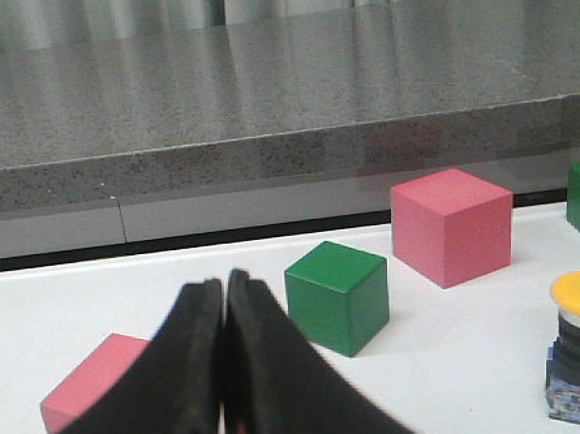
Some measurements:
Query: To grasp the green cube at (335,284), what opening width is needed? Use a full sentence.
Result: The green cube at (335,284) is approximately 6.6 cm in width.
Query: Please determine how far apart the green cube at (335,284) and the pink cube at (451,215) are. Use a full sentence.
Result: distance from the green cube at (335,284) to the pink cube at (451,215) is roughly 10.6 cm
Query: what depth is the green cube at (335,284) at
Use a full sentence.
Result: In this image, the depth of the green cube at (335,284) is roughly 39.8 cm.
